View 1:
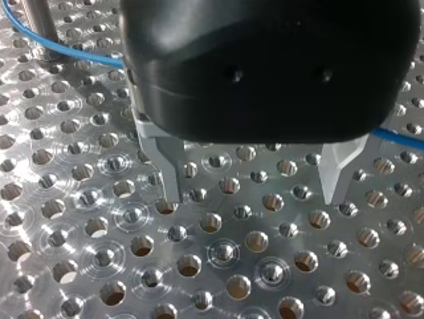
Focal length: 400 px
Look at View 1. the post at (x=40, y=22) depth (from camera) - 8 inches
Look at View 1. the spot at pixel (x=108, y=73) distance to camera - 8 inches
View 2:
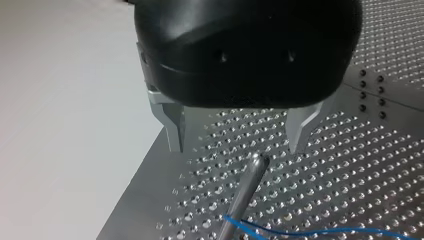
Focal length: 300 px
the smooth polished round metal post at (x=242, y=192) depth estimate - 8 inches
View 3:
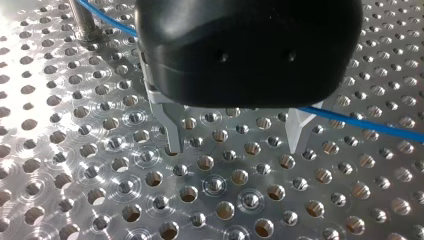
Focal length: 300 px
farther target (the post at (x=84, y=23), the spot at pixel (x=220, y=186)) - the post at (x=84, y=23)
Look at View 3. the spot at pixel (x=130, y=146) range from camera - 7 inches
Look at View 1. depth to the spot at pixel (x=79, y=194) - 7 inches
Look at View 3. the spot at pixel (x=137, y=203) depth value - 6 inches
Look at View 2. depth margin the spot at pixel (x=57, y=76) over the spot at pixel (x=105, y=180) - 4 inches
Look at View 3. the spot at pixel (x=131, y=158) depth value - 6 inches
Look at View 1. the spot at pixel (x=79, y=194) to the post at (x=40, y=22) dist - 4 inches
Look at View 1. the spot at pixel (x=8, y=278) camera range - 6 inches
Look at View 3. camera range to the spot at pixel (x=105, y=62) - 8 inches
